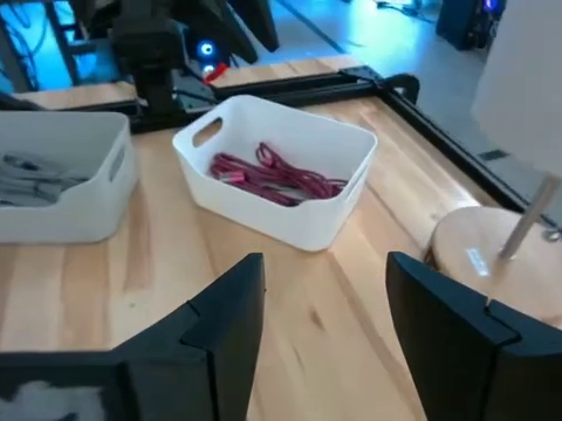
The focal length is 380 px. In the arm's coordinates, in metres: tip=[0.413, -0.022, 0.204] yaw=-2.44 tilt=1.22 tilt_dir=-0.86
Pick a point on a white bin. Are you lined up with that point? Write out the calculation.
White bin: pixel (317, 228)
Where the gripper would land if lowered straight down: below the picture
Offset right in the picture ≈ 0.004 m
Offset up in the picture ≈ 0.192 m
Picture right, in the arm's axes = (cos(yaw), sin(yaw)) = (cos(-2.44), sin(-2.44)) = (-0.764, -0.645)
Picture up, in the arm's axes = (-sin(yaw), cos(yaw)) = (0.645, -0.764)
Move = offset right · picture right + offset up · picture up = 0.004 · (-0.764, -0.645) + 0.192 · (0.645, -0.764) = (0.121, -0.149) m
New position = tip + move = (0.413, -0.022) + (0.121, -0.149) = (0.534, -0.171) m
Length of the move = √(0.121² + (-0.149)²) = 0.192 m
Lined up (within 0.02 m)? 0.192 ≥ 0.02, so no
